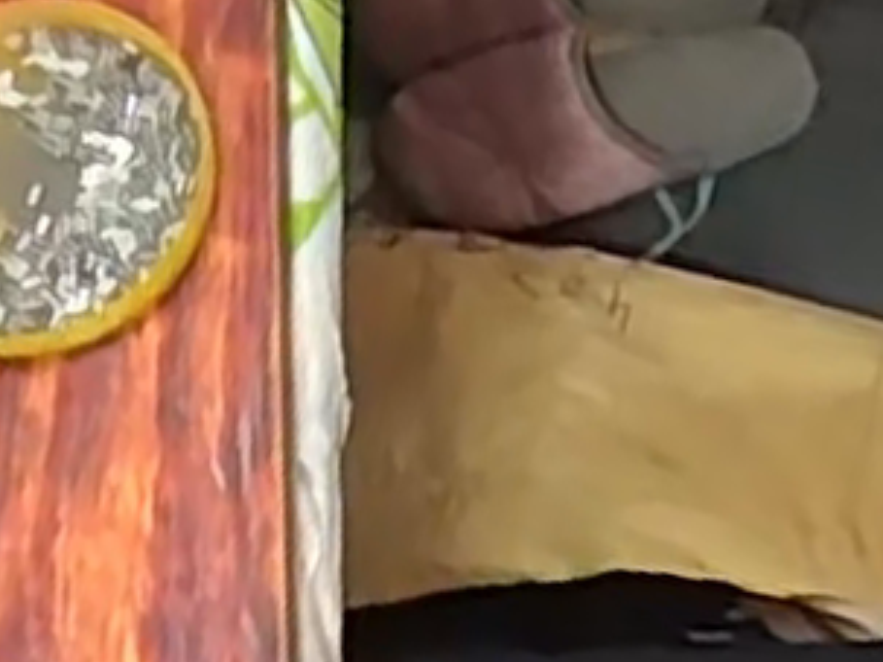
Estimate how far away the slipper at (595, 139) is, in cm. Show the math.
Edges: (386, 176), (806, 54)
Physical size parallel to the image plane ≈ 26.7 cm
Size in pixels = sqrt((806 - 386)^2 + (176 - 54)^2) = 437 px
Focal length ≈ 1940 px
Distance from the camera = focal length * physical size / size in pixels = 1940 * 26.7 / 437 = 118.5 cm
